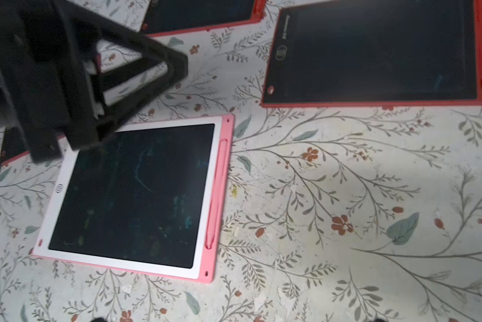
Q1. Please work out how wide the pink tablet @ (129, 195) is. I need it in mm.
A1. 188 millimetres

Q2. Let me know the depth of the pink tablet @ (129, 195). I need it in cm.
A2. 34 centimetres

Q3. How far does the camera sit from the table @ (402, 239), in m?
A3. 0.23 metres

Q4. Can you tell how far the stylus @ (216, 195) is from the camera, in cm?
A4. 30 centimetres

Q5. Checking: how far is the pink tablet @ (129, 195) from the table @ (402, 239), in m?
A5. 0.31 metres

